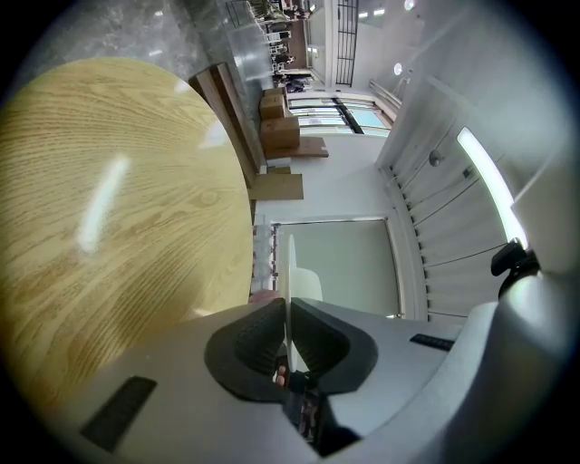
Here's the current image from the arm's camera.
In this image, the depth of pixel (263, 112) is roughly 6 ft.
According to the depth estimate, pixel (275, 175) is 8 ft from the camera.
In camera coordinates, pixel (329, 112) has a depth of 12 ft.
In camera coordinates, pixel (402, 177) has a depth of 6 ft.
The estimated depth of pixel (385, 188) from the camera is 7 ft.
